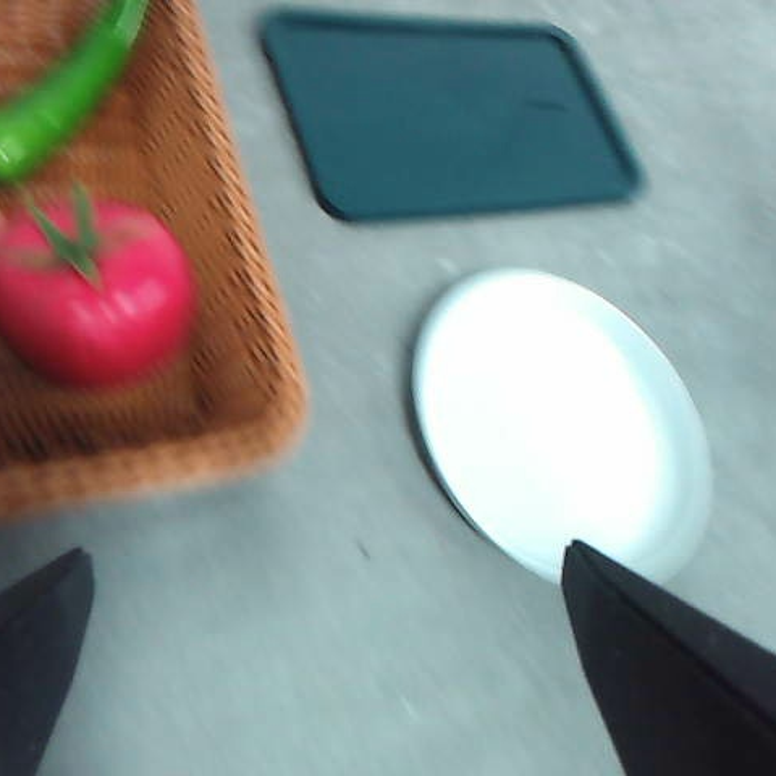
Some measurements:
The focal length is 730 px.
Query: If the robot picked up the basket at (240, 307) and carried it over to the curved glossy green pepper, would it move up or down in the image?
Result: Up.
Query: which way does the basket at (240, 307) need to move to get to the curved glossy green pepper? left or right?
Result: Left.
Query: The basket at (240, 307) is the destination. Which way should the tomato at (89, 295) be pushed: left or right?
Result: Right.
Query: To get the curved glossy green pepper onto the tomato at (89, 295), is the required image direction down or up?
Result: Down.
